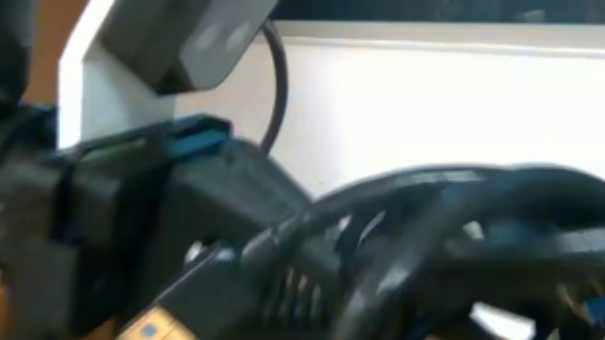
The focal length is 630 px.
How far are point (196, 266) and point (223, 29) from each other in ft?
0.226

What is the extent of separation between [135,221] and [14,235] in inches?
1.21

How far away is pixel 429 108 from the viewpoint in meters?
0.791

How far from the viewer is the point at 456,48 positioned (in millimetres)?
744

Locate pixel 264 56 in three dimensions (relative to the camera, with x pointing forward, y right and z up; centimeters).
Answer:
(98.4, -5.9, 17.7)

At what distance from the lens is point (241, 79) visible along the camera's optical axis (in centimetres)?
104.3

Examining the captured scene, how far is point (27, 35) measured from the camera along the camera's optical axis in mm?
229

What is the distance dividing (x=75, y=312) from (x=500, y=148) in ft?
2.099

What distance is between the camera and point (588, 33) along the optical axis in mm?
647

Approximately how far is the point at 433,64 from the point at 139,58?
2.108 feet

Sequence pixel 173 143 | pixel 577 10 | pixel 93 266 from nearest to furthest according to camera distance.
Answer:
1. pixel 93 266
2. pixel 173 143
3. pixel 577 10

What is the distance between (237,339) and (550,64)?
1.915ft

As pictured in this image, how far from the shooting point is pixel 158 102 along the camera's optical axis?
200mm

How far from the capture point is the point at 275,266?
0.181 meters

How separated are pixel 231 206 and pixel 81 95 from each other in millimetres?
53

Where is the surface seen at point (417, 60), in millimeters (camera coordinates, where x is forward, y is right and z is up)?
(788, 147, 139)

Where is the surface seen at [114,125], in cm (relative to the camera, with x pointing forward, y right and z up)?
(19.2, -5.7, 1.3)

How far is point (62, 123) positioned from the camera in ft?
0.612

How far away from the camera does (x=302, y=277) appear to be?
0.183 m

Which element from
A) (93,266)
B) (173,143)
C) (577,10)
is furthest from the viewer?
(577,10)

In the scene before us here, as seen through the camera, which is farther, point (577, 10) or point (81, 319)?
point (577, 10)
